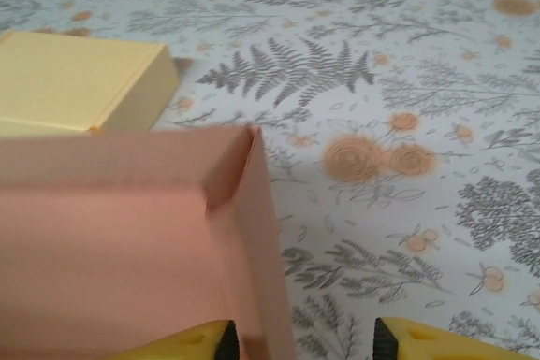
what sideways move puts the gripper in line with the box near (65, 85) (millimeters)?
175 millimeters to the left.
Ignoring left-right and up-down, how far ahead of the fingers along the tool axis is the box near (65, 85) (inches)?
8.3 inches.
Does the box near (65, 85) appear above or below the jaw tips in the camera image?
Above.
